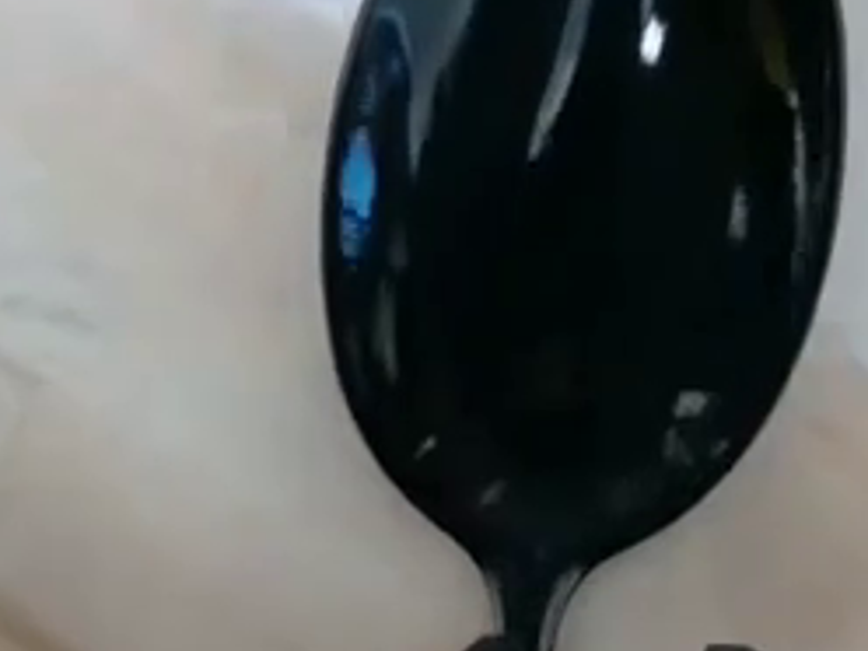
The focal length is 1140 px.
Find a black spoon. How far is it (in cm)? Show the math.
Pixel: (586, 169)
Edges: (330, 325), (810, 325)
Size in the image = 810 - 330 = 480 px
Physical size ≈ 4.3 cm
Distance = focal length · physical size / size in the image = 1140 · 4.3 / 480 = 10.2 cm
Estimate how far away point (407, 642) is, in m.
0.115
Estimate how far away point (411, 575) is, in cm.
11.4
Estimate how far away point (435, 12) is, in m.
0.092
